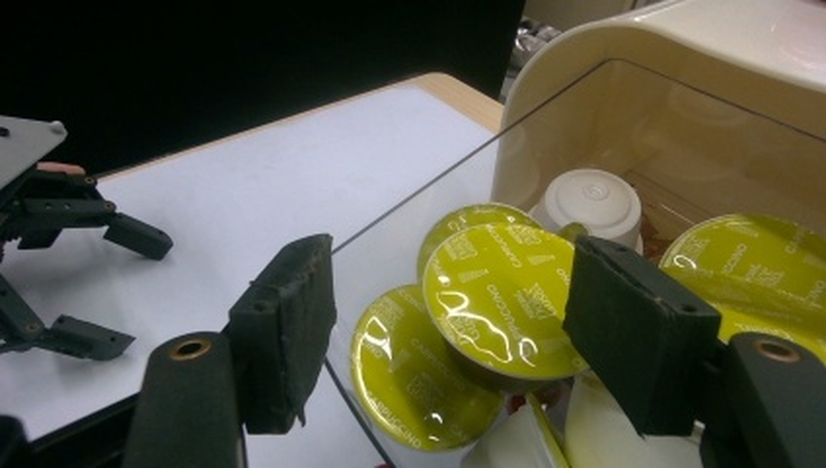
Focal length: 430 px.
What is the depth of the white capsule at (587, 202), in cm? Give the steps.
True size ≈ 3.8 cm
Endpoints: (543, 192), (640, 215)
Apparent size = √((640 - 543)² + (215 - 192)²) = 100 px
Depth = focal length · true size / apparent size = 430 · 3.8 / 100 = 16.3 cm
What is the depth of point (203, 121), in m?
0.462
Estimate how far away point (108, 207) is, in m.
0.287
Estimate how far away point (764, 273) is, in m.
0.133
